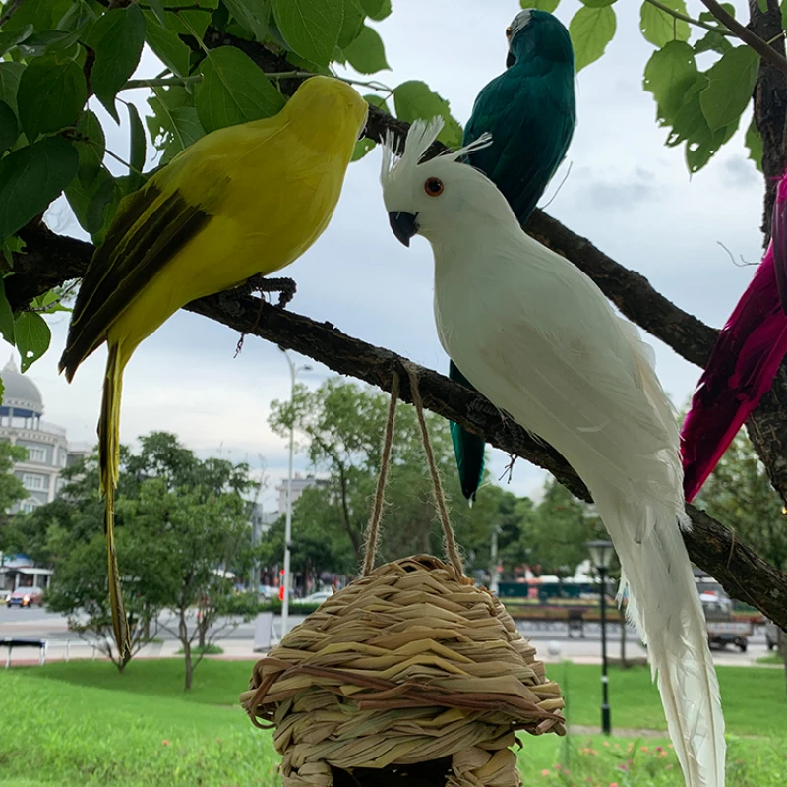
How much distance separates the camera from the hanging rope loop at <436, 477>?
Roughly 547 millimeters
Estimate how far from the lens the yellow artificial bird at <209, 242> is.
Roughly 534 millimeters
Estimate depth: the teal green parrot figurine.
Roughly 591 millimeters
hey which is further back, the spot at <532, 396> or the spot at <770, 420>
The spot at <770, 420>
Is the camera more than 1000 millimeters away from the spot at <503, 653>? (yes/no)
No
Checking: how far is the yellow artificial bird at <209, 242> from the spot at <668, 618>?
Roughly 280 millimeters
